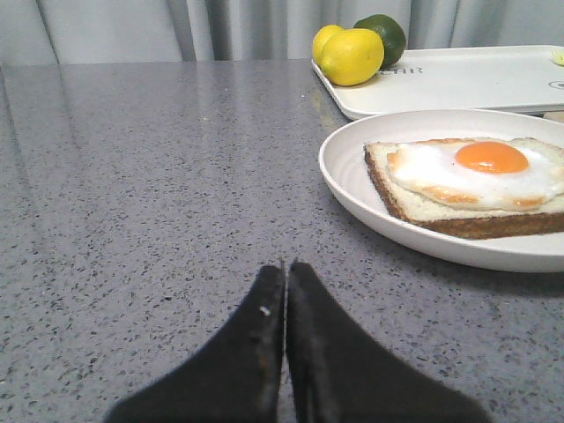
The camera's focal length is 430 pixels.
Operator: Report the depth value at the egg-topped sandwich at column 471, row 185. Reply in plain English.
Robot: Looking through the camera, the egg-topped sandwich at column 471, row 185 is about 0.246 meters away.
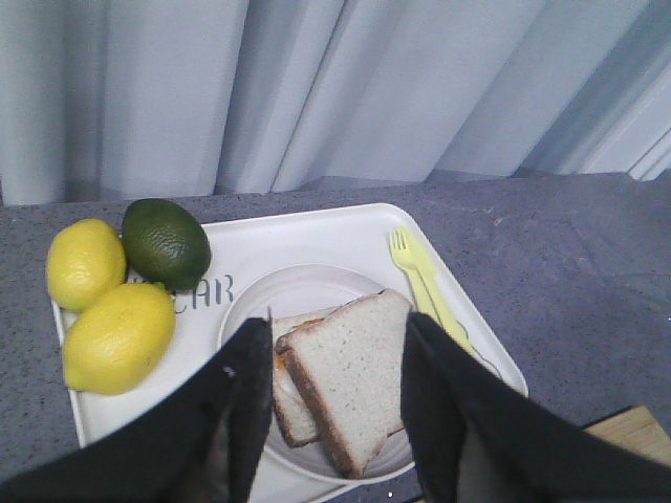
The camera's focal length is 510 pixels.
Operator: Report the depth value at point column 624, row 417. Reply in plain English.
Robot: Looking through the camera, point column 624, row 417 is about 0.502 meters away.
